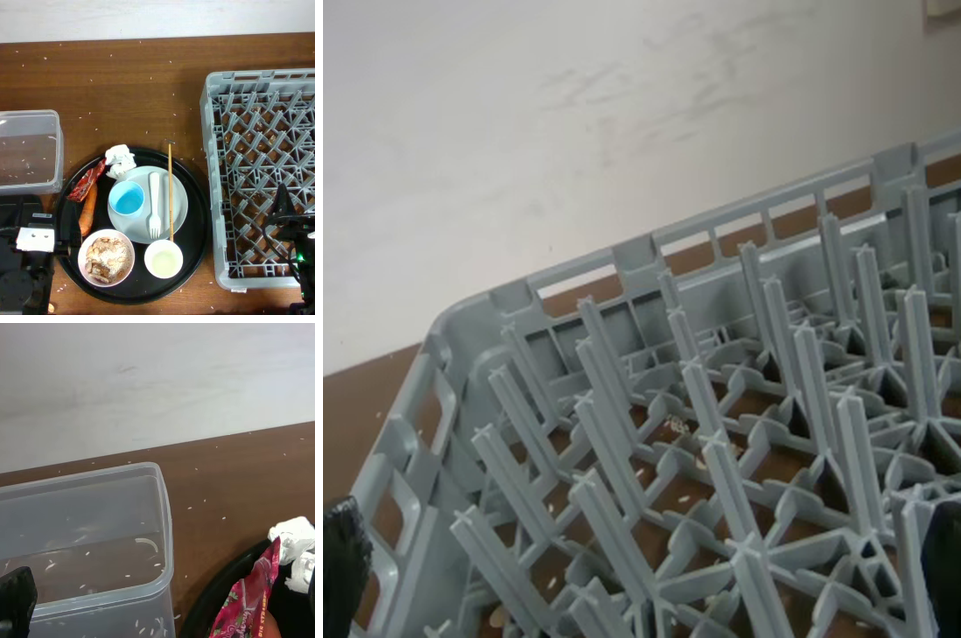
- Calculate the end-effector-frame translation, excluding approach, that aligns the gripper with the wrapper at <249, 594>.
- 6.8 cm to the right and 13.1 cm down should do it.
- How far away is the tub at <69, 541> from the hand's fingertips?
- Around 31.6 cm, I'd say.
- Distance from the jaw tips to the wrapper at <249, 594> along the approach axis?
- I'd say 11.3 cm.
